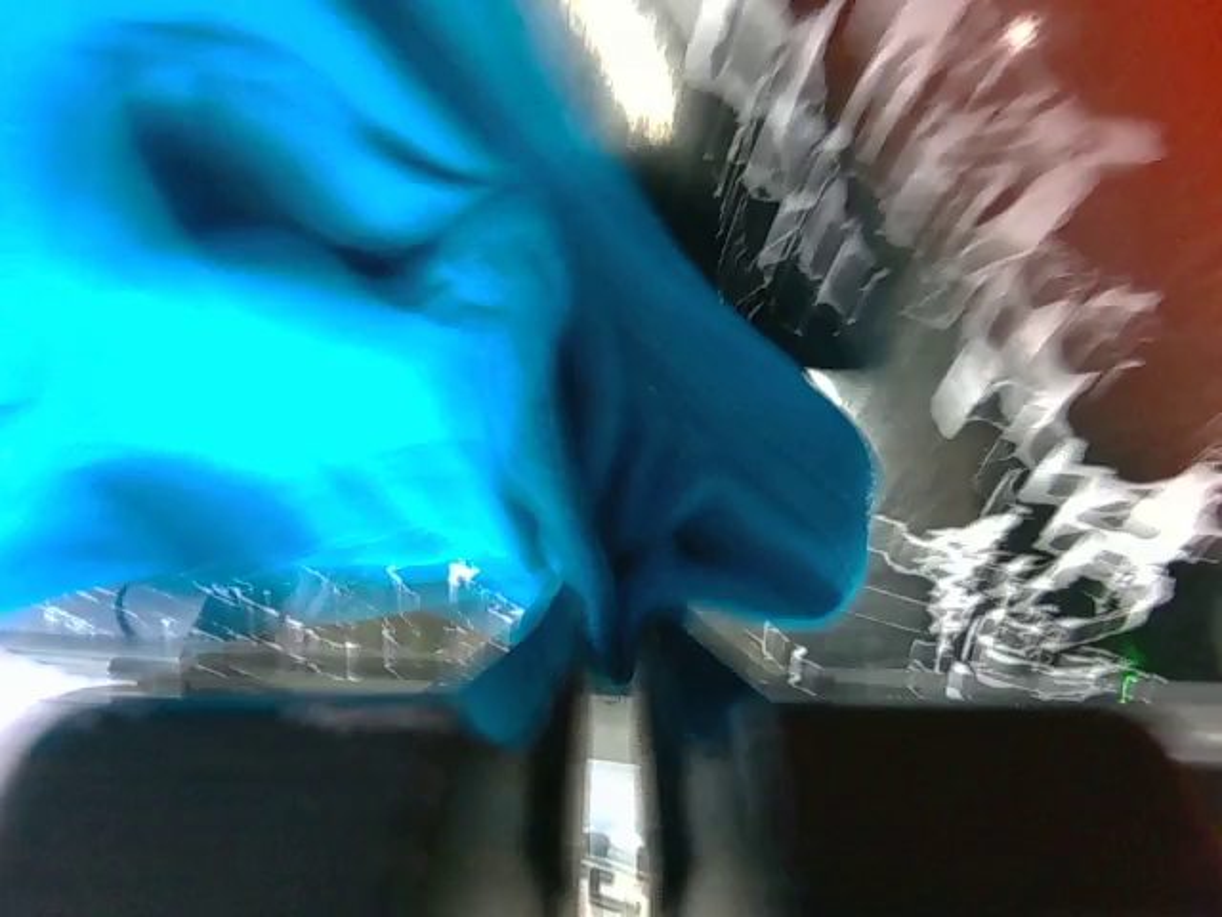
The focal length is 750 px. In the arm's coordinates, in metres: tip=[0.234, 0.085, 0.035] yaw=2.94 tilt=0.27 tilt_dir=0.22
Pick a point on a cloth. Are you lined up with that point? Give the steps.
Cloth: pixel (346, 306)
Going straight down, the gripper lands at: (641, 450)
Error right in the picture ≈ -0.045 m
Error up in the picture ≈ 0.051 m
Picture right, in the arm's axes = (cos(yaw), sin(yaw)) = (cos(2.94), sin(2.94)) = (-0.980, 0.200)
Picture up, in the arm's axes = (-sin(yaw), cos(yaw)) = (-0.200, -0.980)
Move = error right × picture right + error up × picture up = -0.045 × (-0.980, 0.200) + 0.051 × (-0.200, -0.980) = (0.034, -0.059) m
Target = tip + move = (0.234, 0.085) + (0.034, -0.059) = (0.268, 0.026) m
Length of the move = √(0.034² + (-0.059)²) = 0.068 m
Lined up (within 0.02 m)? 0.068 ≥ 0.02, so no
